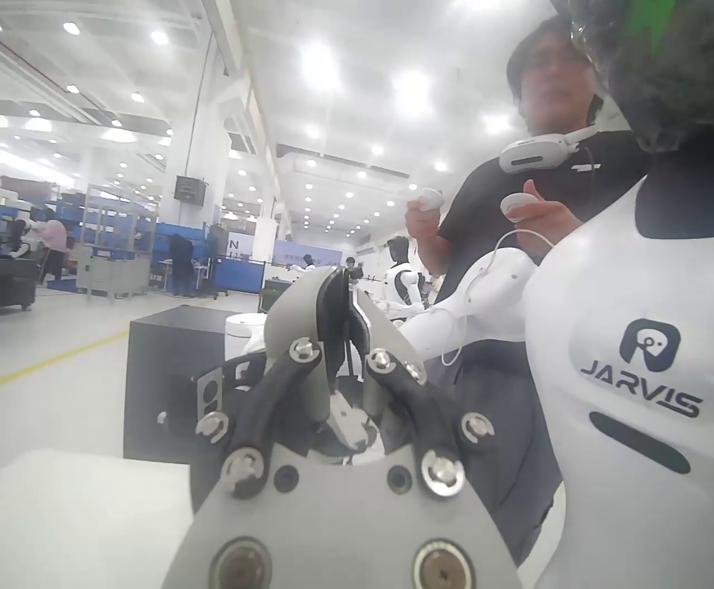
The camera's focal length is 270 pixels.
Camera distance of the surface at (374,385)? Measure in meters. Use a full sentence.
The camera is separated from the surface at (374,385) by 0.09 m.
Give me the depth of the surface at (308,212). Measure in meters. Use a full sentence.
The surface at (308,212) has a depth from the camera of 7.78 m.
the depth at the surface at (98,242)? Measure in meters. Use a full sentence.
The surface at (98,242) has a depth from the camera of 4.41 m.
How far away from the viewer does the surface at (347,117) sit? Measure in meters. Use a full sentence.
The camera sees the surface at (347,117) at a depth of 6.03 m.
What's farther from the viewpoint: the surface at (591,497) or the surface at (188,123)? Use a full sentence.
Between the surface at (591,497) and the surface at (188,123), the greater distance from the camera belongs to the surface at (188,123).
